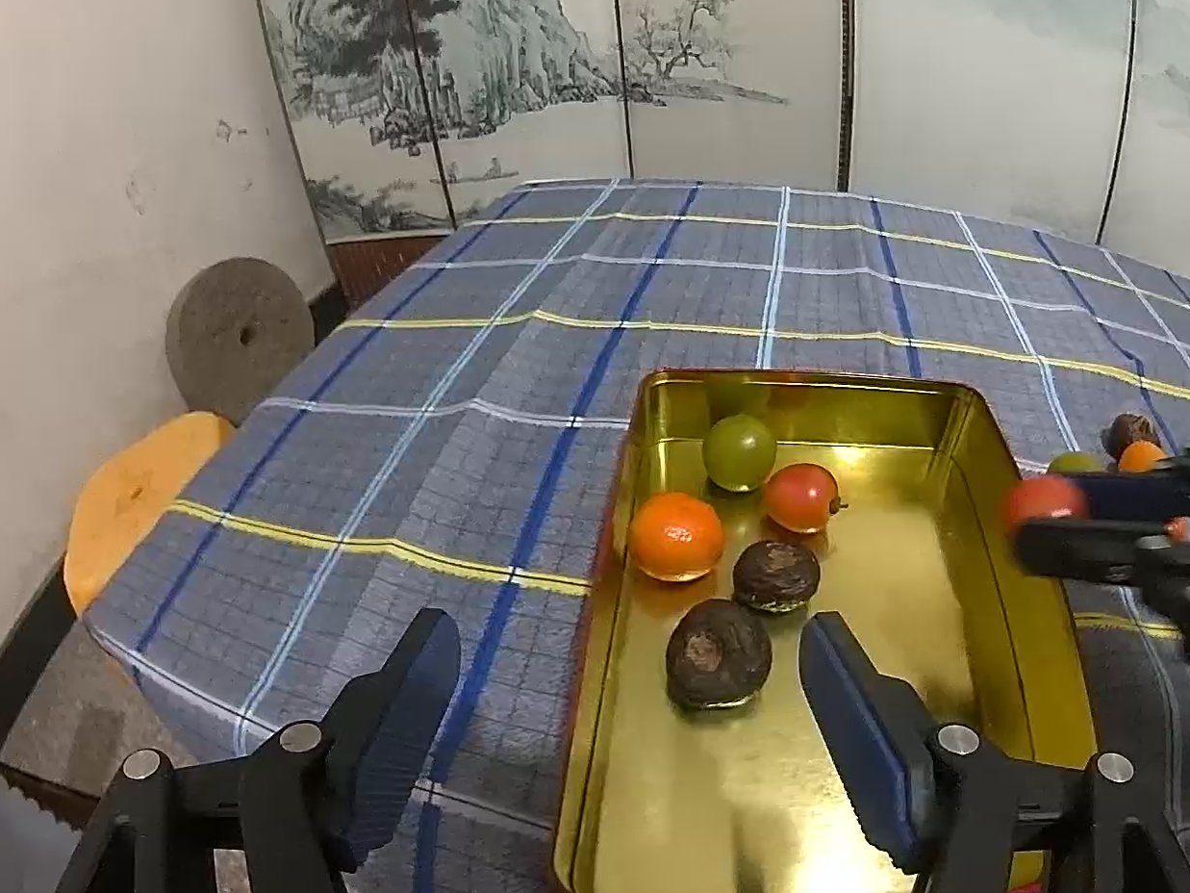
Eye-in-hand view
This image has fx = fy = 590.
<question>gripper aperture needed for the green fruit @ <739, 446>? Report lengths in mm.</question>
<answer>34 mm</answer>
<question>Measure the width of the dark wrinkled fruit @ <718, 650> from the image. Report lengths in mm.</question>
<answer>38 mm</answer>
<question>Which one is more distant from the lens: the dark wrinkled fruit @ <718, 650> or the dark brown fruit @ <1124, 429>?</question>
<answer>the dark brown fruit</answer>
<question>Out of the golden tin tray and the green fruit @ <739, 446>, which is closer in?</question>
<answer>the golden tin tray</answer>
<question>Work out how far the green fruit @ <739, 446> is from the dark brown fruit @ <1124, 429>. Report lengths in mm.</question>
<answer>259 mm</answer>
